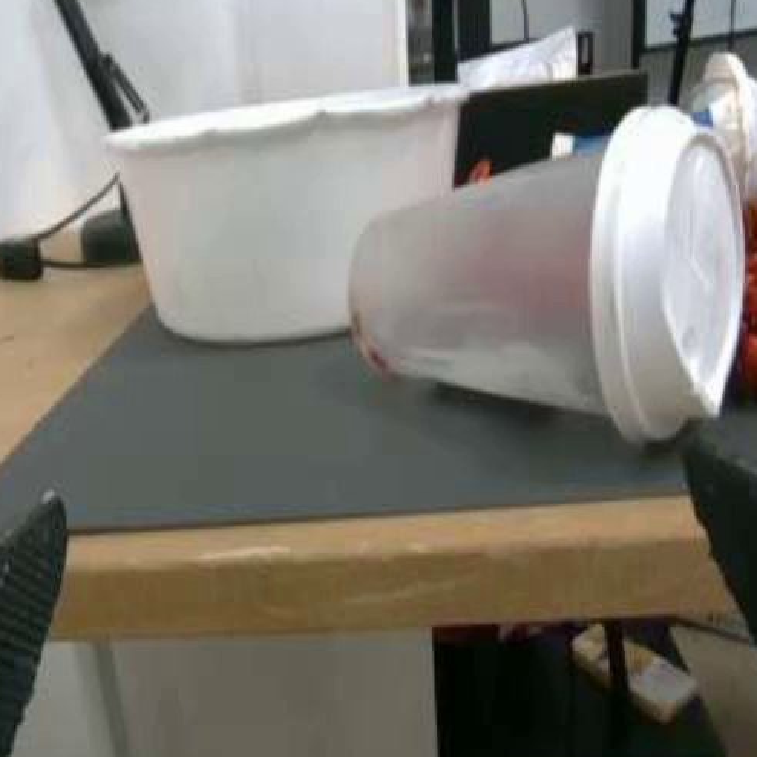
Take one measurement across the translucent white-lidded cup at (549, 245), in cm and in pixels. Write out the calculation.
Actual size ≈ 13.2 cm
Endpoints: (410, 206), (743, 301)
Size in pixels = √((743 - 410)² + (301 - 206)²) = 346 px
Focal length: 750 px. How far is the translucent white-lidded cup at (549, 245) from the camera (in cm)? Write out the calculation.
Depth = focal length × actual size / size in pixels = 750 × 13.2 / 346 = 28.6 cm
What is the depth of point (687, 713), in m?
1.195
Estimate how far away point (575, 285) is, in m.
0.246
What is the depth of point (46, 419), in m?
0.366
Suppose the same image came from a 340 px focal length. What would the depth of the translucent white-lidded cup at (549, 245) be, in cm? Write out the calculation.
Depth = focal length × actual size / size in pixels = 340 × 13.2 / 346 = 13.0 cm
